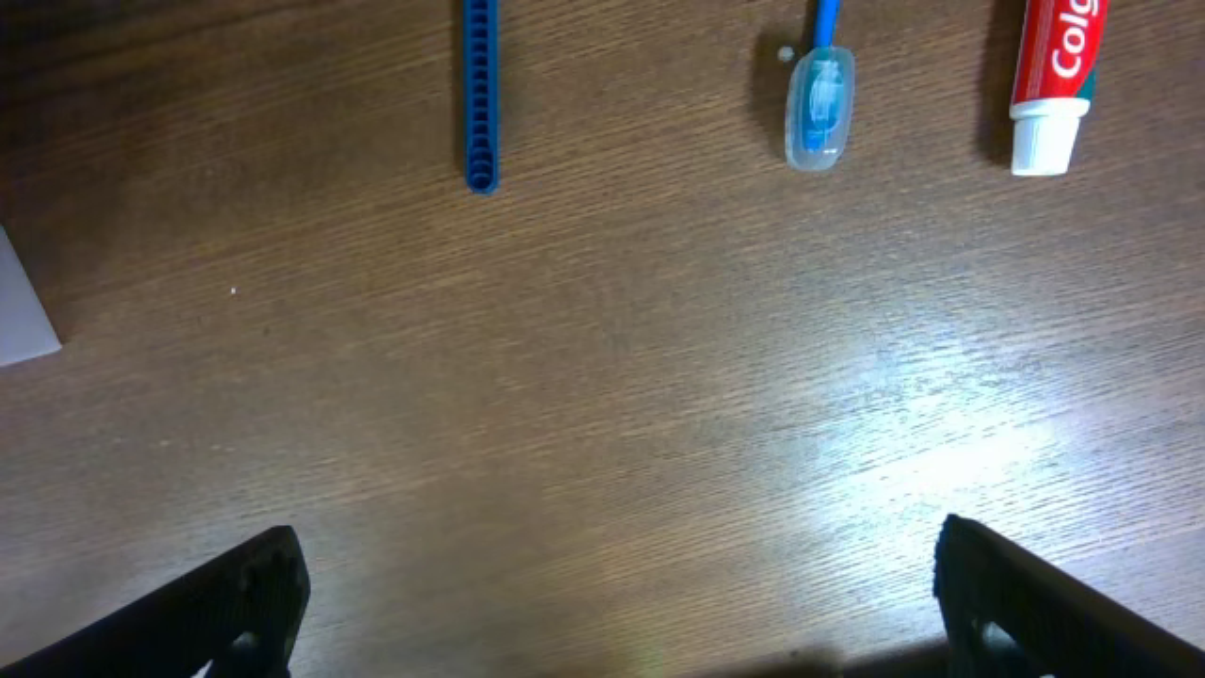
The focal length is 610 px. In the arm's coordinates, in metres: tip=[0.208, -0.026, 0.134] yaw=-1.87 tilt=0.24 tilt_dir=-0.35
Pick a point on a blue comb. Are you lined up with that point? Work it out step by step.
Blue comb: pixel (479, 176)
Going straight down, the gripper lands at: (594, 356)
Gap right in the picture ≈ -0.042 m
Gap up in the picture ≈ 0.068 m
Picture right, in the arm's axes = (cos(yaw), sin(yaw)) = (cos(-1.87), sin(-1.87)) = (-0.295, -0.956)
Picture up, in the arm's axes = (-sin(yaw), cos(yaw)) = (0.956, -0.295)
Move = gap right × picture right + gap up × picture up = -0.042 × (-0.295, -0.956) + 0.068 × (0.956, -0.295) = (0.077, 0.020) m
Goal = tip + move = (0.208, -0.026) + (0.077, 0.020) = (0.285, -0.006) m
Distance to move = √(0.077² + 0.020²) = 0.080 m
Lined up (within 0.02 m)? 0.080 ≥ 0.02, so no
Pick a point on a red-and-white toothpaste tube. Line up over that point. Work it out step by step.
Red-and-white toothpaste tube: pixel (1047, 63)
Going straight down, the gripper lands at: (594, 356)
Gap right in the picture ≈ 0.149 m
Gap up in the picture ≈ 0.105 m
Picture right, in the arm's axes = (cos(yaw), sin(yaw)) = (cos(-1.87), sin(-1.87)) = (-0.295, -0.956)
Picture up, in the arm's axes = (-sin(yaw), cos(yaw)) = (0.956, -0.295)
Move = gap right × picture right + gap up × picture up = 0.149 × (-0.295, -0.956) + 0.105 × (0.956, -0.295) = (0.056, -0.173) m
Goal = tip + move = (0.208, -0.026) + (0.056, -0.173) = (0.264, -0.199) m
Distance to move = √(0.056² + (-0.173)²) = 0.182 m
Lined up already (within 0.02 m)? 0.182 ≥ 0.02, so no
